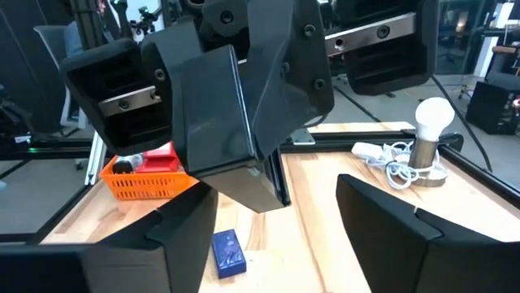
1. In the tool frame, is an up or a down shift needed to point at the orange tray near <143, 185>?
down
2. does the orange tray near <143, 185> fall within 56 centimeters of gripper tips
yes
